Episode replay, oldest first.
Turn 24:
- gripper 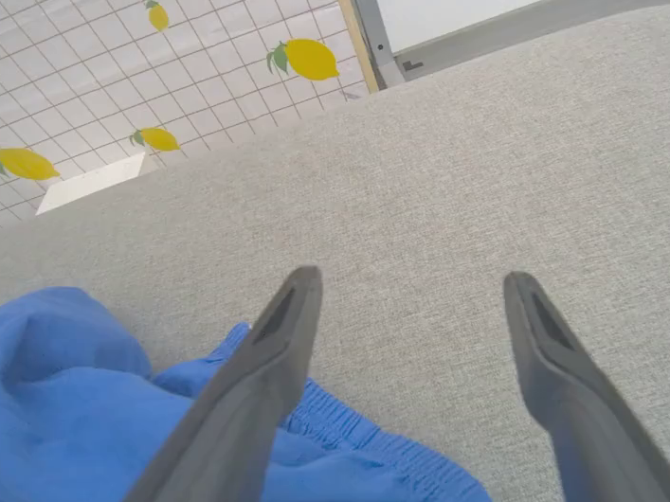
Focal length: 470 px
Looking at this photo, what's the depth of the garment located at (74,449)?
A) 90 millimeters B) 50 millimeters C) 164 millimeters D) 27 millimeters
C
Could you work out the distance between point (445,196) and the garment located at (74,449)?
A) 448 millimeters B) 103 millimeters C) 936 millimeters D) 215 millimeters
D
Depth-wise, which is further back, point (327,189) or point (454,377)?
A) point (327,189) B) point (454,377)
A
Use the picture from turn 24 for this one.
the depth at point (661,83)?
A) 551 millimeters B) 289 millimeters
B
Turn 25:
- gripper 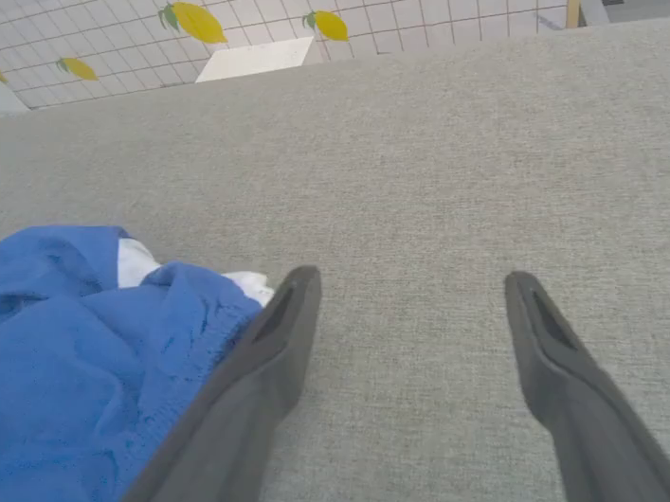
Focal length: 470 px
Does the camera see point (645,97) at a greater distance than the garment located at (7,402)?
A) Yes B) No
A
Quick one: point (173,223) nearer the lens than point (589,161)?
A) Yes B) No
B
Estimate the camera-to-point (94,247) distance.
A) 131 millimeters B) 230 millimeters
B
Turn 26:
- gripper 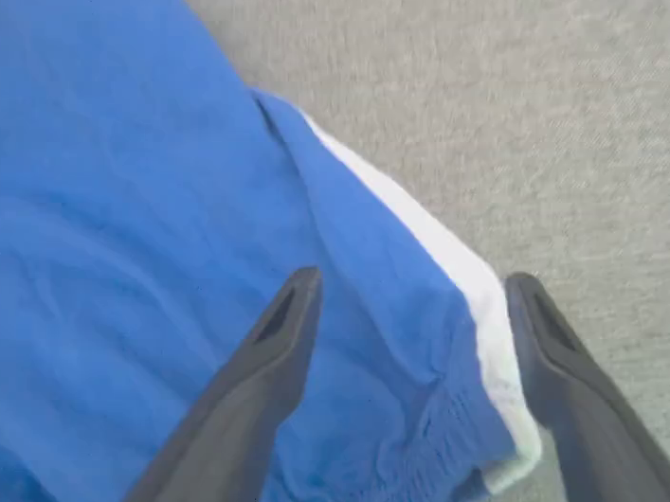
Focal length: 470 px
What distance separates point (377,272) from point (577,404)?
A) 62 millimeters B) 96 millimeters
A
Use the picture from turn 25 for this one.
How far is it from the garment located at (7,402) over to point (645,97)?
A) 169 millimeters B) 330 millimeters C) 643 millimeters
B
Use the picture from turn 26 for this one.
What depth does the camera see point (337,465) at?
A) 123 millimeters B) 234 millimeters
A
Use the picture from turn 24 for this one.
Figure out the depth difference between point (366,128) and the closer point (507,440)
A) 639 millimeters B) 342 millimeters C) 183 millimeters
C
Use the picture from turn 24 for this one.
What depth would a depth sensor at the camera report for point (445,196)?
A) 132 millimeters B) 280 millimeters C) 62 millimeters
B
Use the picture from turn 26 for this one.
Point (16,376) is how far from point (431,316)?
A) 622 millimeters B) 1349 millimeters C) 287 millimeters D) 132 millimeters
D
